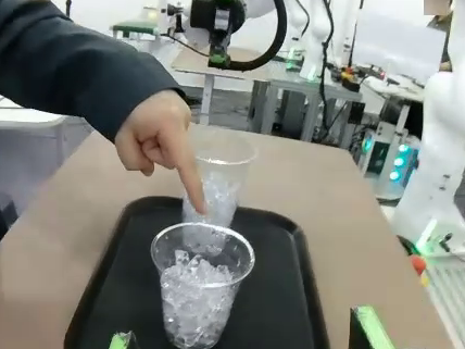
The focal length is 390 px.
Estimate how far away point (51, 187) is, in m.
0.60
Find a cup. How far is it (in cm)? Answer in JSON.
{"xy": [188, 284], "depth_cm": 31.5}
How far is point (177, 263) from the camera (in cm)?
37.0
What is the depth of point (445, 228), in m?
0.80
